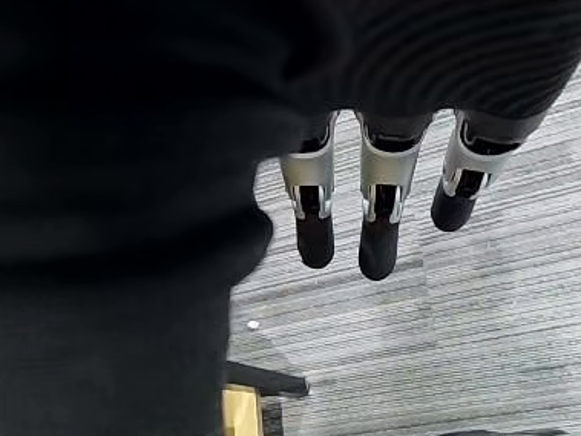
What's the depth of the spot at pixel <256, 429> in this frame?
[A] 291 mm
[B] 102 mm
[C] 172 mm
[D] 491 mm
D
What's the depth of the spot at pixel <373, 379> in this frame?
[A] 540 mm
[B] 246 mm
A
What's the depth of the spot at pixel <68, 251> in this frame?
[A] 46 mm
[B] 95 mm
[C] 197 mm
A
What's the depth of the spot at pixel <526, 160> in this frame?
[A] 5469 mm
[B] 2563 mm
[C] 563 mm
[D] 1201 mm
C
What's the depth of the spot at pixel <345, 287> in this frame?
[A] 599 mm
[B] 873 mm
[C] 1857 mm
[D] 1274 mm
A
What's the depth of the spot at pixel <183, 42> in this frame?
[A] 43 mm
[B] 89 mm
A
